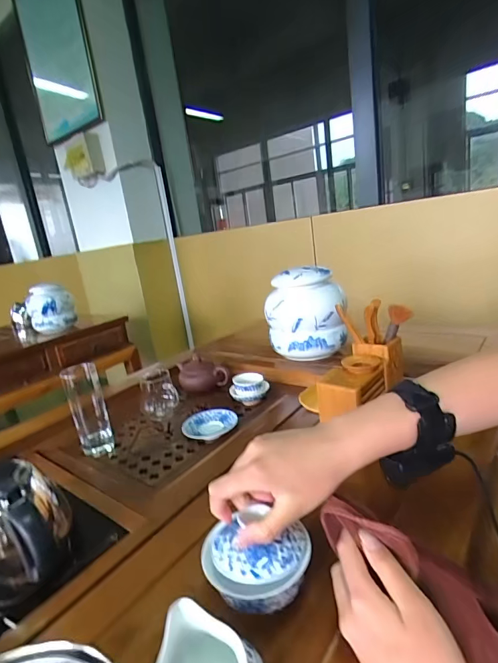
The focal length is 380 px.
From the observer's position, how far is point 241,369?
972mm

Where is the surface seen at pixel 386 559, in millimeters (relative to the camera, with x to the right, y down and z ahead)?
(98, 163, 270)

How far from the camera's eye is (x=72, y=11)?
2.01m

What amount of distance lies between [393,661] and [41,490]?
0.42 m

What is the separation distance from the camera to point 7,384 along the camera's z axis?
1.60m

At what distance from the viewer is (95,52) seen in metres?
2.10

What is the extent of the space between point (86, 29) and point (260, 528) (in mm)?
2608

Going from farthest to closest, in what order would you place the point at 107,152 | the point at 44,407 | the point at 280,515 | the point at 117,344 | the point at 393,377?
the point at 107,152
the point at 117,344
the point at 44,407
the point at 393,377
the point at 280,515

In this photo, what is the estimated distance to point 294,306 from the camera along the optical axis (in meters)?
0.86

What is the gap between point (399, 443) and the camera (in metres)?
0.33

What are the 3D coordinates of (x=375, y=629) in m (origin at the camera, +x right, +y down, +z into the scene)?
(0.081, 0.191, 0.241)

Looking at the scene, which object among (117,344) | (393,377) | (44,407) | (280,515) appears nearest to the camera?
(280,515)

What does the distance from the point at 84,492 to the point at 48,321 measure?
1.42 metres

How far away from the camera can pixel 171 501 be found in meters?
0.53

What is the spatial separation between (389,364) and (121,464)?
0.50 m

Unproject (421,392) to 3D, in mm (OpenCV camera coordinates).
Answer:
(155, 55, 338)

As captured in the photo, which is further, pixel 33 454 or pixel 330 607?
pixel 33 454

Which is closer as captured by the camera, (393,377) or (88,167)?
(393,377)

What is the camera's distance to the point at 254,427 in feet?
2.34

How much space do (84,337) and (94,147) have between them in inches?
57.29

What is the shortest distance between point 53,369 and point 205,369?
1138mm

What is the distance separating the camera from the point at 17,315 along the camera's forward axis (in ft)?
7.03

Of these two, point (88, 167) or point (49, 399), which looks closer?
point (49, 399)
